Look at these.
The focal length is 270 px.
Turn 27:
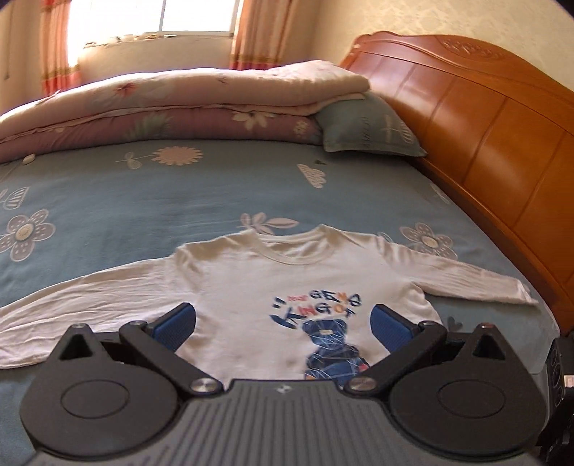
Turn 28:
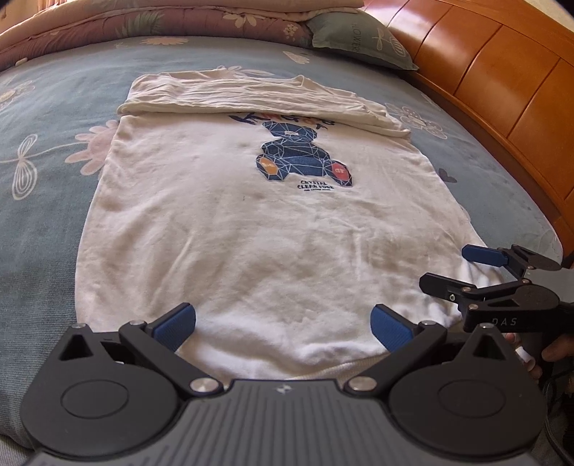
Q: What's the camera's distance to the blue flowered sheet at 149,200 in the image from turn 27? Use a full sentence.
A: The blue flowered sheet at 149,200 in the image from turn 27 lies at roughly 52.8 centimeters from the camera.
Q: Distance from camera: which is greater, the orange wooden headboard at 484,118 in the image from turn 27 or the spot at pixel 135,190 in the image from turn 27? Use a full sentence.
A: Of the orange wooden headboard at 484,118 in the image from turn 27 and the spot at pixel 135,190 in the image from turn 27, the more distant from the viewpoint is the orange wooden headboard at 484,118 in the image from turn 27.
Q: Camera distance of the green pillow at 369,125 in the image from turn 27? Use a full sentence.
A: The green pillow at 369,125 in the image from turn 27 sits 87.6 centimeters from the camera.
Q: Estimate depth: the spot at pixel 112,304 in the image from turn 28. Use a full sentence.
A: From the lens, the spot at pixel 112,304 in the image from turn 28 is about 13.4 centimeters away.
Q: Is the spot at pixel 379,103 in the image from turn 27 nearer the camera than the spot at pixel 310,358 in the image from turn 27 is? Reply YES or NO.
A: NO
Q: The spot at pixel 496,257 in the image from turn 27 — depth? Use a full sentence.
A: The range from the camera to the spot at pixel 496,257 in the image from turn 27 is 60.7 centimeters.
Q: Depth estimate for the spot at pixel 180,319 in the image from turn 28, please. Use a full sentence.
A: The image puts the spot at pixel 180,319 in the image from turn 28 at a depth of 11.7 centimeters.
